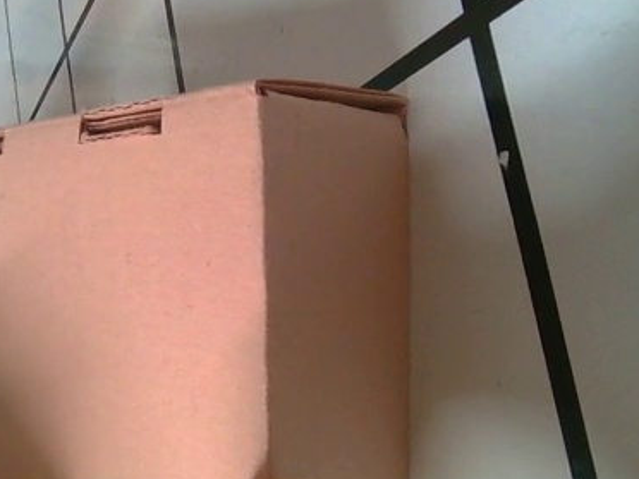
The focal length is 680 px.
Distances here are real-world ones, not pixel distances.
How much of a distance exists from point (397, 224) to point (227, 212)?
3.2 cm

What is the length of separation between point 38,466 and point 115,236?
0.052 meters

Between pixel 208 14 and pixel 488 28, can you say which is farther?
pixel 208 14

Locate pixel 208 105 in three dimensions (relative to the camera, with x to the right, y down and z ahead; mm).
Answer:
(-17, -20, 102)

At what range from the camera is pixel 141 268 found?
0.368 feet

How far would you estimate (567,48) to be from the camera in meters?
0.094

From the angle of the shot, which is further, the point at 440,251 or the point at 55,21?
the point at 55,21

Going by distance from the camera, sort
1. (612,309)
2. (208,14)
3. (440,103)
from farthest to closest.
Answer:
(208,14) > (440,103) > (612,309)

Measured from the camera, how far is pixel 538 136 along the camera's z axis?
98mm

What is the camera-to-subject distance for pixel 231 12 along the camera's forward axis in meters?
0.167

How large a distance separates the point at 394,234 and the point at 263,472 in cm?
4.5

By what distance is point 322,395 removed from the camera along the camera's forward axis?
10.5 centimetres

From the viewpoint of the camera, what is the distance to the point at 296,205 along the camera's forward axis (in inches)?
3.97

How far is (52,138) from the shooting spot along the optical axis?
0.124m

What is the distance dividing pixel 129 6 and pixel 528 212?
168mm

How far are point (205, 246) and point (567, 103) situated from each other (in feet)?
0.180

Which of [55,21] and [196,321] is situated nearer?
[196,321]

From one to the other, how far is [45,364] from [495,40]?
9.9 centimetres

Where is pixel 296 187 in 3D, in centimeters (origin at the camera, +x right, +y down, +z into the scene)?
(-0.4, -0.8, 10.1)

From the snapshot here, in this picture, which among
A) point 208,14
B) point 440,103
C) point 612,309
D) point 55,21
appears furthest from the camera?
point 55,21

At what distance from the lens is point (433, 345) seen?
117 mm

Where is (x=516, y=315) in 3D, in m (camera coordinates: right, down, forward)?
(0.029, 0.011, 0.103)

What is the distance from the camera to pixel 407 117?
119 millimetres
